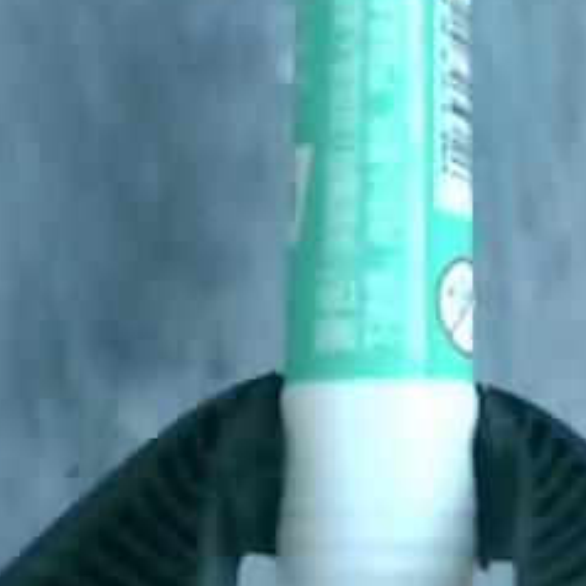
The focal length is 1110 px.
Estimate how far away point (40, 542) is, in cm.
9.7
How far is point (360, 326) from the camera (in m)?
0.116
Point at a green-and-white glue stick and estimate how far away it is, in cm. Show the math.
Pixel: (380, 380)
Opposite edges: (291, 224), (471, 226)
Size in the image = √((471 − 291)² + (226 − 224)²) = 180 px
Real size ≈ 2.0 cm
Depth = focal length × real size / size in the image = 1110 × 2.0 / 180 = 12.3 cm
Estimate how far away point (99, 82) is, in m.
0.160
